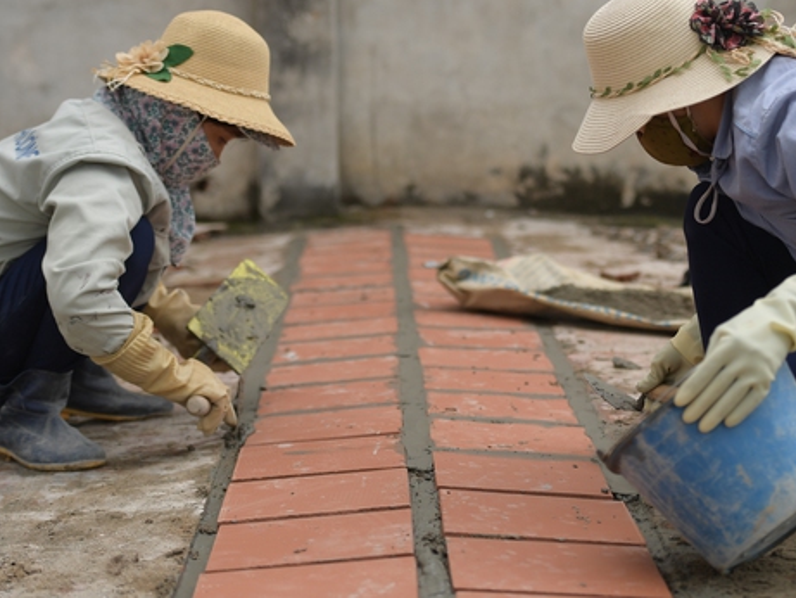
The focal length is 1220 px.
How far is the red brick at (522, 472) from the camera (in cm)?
245.1
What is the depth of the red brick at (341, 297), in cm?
422.3
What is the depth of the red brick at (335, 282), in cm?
447.7
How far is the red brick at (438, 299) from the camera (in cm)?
415.6
